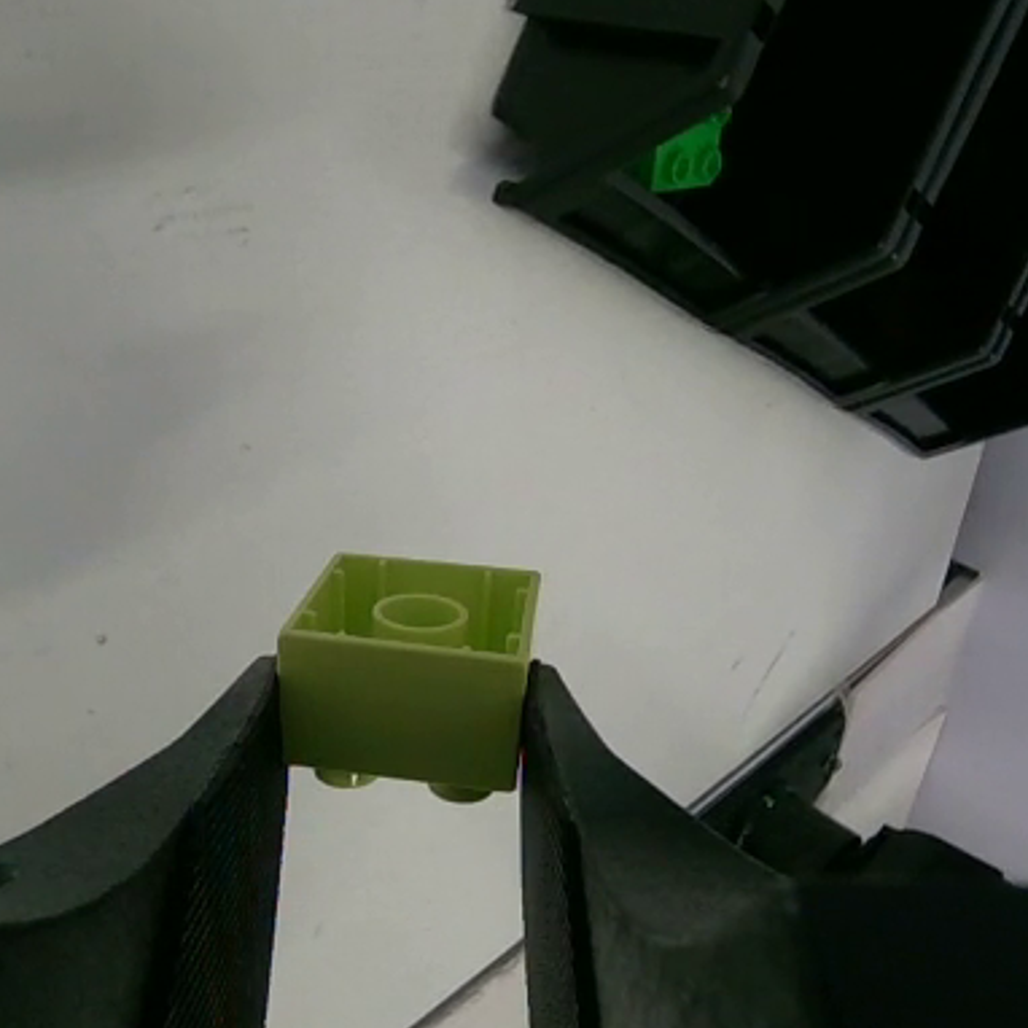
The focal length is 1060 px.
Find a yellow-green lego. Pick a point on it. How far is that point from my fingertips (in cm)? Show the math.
Where the fingertips would meet: pixel (406, 675), depth ≈ 14.9 cm
Yellow-green lego: pixel (402, 652), depth ≈ 12.6 cm
Forward = object depth - fingertip depth = 12.6 - 14.9 = -2.3 cm
Right of the fingertips ≈ 0.0 cm
Down from the fingertips ≈ -0.5 cm
Total distance = √(forward² + right² + down²) = √((-2.3)² + 0.0² + (-0.5)²) = 2.4 cm
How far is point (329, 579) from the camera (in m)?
0.145
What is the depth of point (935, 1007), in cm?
3.1
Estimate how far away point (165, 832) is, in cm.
8.5
